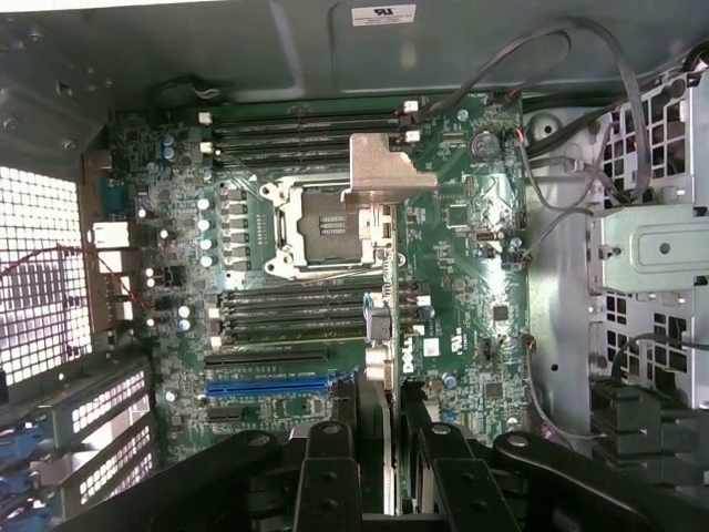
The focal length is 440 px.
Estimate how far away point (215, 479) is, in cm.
8.6
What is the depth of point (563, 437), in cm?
32.8
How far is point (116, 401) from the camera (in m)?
0.275
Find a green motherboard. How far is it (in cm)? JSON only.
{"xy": [259, 282], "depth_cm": 32.0}
